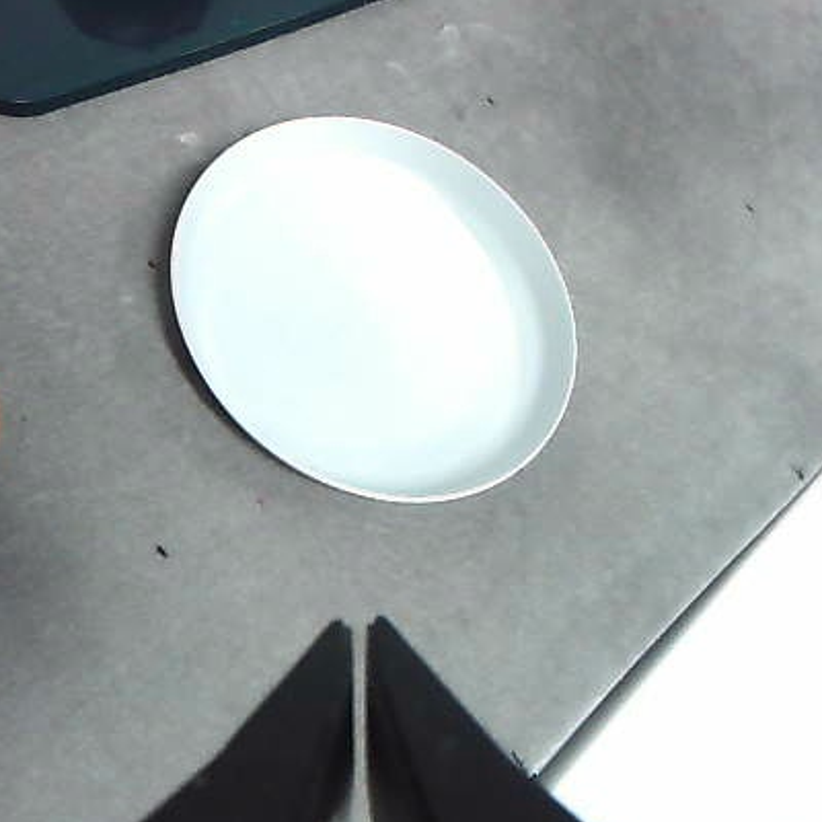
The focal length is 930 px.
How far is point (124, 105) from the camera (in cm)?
41.6
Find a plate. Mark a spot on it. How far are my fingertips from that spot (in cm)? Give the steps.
Where the fingertips would meet: pixel (368, 646), depth ~ 12.3 cm
Plate: pixel (370, 305), depth ~ 41.9 cm
Forward = object depth - fingertip depth = 41.9 - 12.3 = 29.6 cm
Right of the fingertips ~ 0.4 cm
Down from the fingertips ~ -8.2 cm
Straight-line distance = sqrt(forward**2 + right**2 + down**2) = sqrt(29.6**2 + 0.4**2 + (-8.2)**2) = 30.7 cm
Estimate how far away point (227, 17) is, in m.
0.448
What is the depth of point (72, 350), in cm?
36.4
